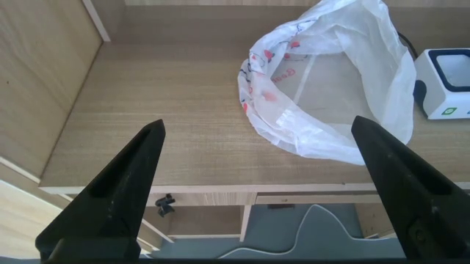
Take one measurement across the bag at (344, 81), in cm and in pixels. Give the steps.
True size ~ 25.7 cm
Opposite edges: (253, 127), (408, 50)
Size in pixels = sqrt((408 - 253)**2 + (127 - 50)**2) = 173 px
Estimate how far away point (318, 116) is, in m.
0.406
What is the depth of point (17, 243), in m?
0.609
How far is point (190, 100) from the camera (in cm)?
41.5
